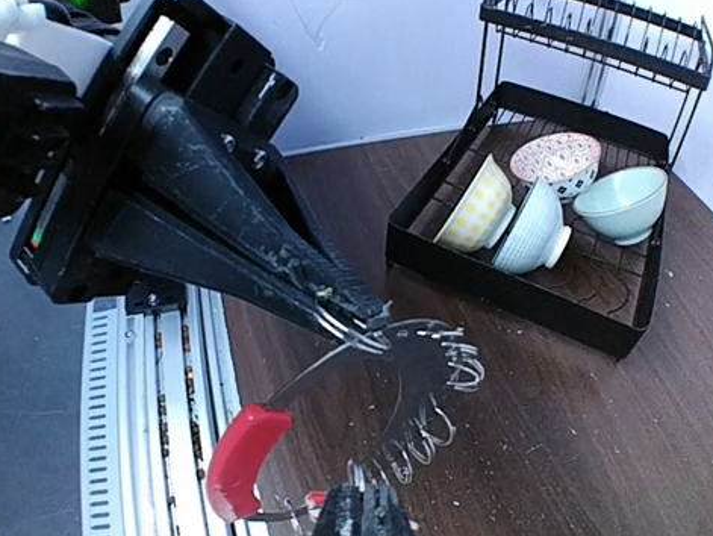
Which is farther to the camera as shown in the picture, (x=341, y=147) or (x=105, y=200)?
(x=341, y=147)

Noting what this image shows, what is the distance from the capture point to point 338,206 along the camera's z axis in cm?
64.2

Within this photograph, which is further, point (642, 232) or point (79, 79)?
point (642, 232)

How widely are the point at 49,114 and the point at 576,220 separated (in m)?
0.613

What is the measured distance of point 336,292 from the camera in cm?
12.9

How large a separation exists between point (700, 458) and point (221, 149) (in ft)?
1.680

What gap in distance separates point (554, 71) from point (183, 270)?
86.4cm

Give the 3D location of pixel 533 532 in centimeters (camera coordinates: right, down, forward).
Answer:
(14.6, 22.2, 37.4)

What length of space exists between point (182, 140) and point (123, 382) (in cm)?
41.7

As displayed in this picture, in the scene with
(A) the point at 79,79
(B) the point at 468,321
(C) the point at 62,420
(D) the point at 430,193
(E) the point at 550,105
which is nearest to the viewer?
(A) the point at 79,79

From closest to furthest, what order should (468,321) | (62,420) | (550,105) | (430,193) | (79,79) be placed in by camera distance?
(79,79)
(62,420)
(468,321)
(430,193)
(550,105)

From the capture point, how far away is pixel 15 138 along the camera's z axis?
3.25 inches

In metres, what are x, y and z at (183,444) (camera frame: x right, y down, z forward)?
(-0.153, 0.159, 0.425)

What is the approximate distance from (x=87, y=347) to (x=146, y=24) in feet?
1.485

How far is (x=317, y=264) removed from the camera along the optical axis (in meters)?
0.129

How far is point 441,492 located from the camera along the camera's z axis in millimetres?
402

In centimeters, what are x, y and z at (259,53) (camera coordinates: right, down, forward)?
(-3.2, -6.9, 15.5)

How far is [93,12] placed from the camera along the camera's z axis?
0.663ft

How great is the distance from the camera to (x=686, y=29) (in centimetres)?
53.3

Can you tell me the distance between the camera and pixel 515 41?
29.51 inches

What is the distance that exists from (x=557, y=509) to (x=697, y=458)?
0.161 m

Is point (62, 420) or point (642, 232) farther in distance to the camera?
point (642, 232)

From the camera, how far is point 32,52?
0.095m
